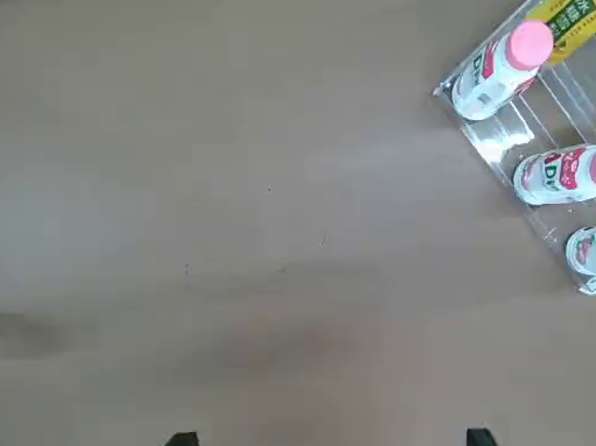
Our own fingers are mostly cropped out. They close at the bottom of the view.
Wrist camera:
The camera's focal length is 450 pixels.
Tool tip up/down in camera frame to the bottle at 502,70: Up
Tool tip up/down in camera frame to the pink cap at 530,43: Up
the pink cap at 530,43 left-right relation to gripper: Right
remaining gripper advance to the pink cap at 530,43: 273mm
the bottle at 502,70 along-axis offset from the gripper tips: 303mm
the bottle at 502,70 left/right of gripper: Right
